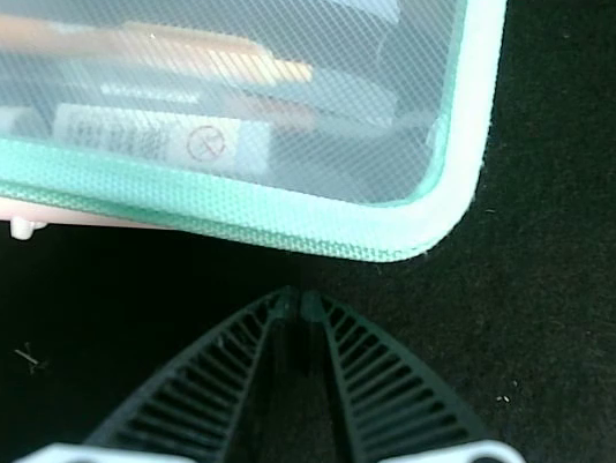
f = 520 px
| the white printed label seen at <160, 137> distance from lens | 15.3 centimeters |
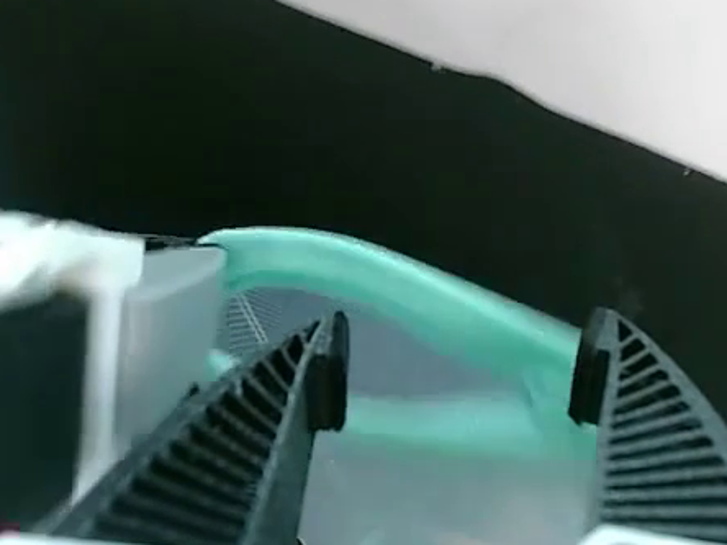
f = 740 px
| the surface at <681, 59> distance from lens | 39.0 centimeters |
